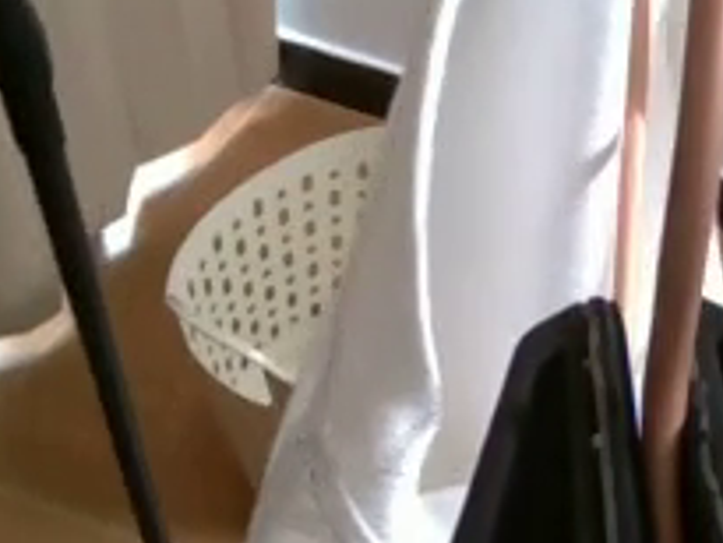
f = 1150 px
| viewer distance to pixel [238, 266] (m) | 1.37 |
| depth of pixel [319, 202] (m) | 1.39 |
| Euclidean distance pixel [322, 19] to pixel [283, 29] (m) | 0.07 |
